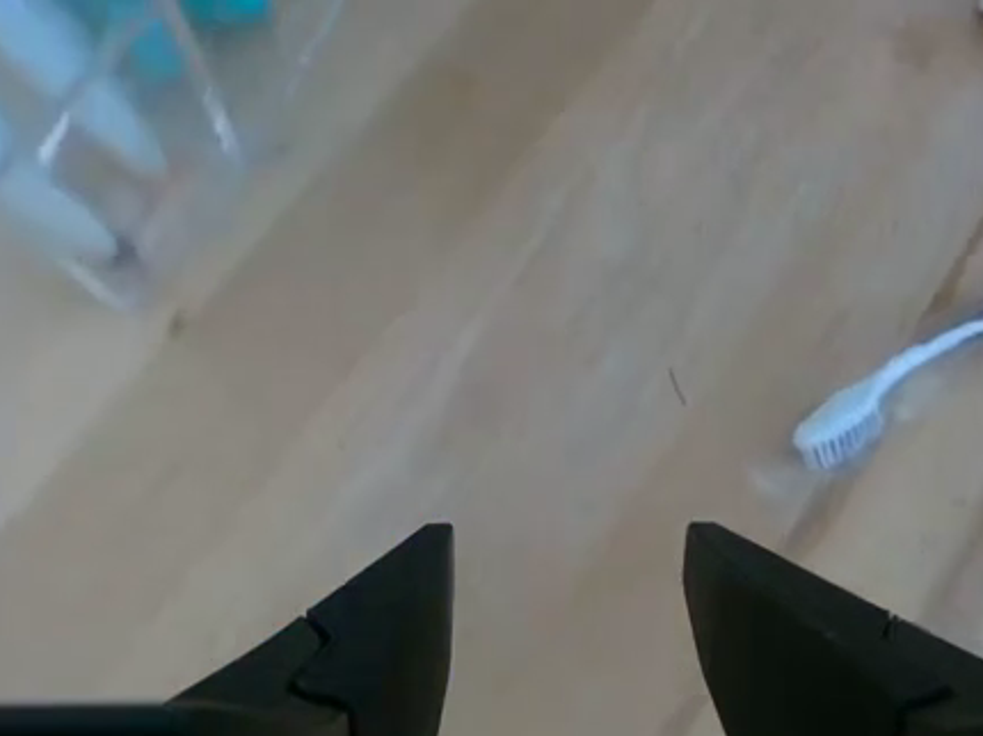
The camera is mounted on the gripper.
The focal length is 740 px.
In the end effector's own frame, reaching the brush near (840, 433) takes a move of 9 centimetres to the right, 3 centimetres down and 12 centimetres forward.
